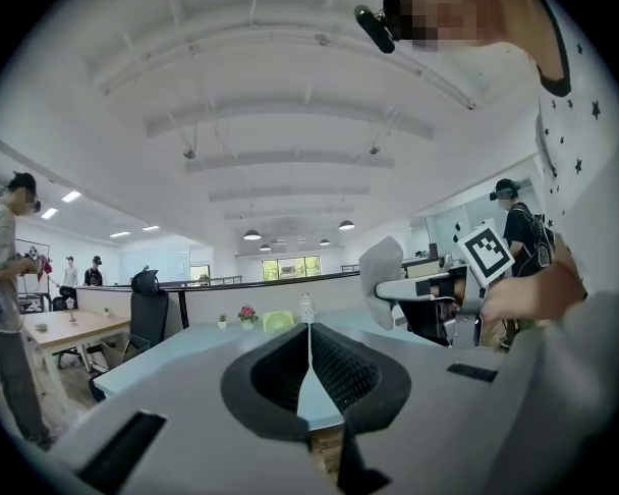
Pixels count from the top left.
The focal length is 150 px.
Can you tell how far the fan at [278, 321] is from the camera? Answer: Roughly 0.63 m.
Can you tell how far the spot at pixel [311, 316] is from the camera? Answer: Roughly 0.86 m.
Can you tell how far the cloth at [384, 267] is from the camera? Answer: Roughly 0.22 m.
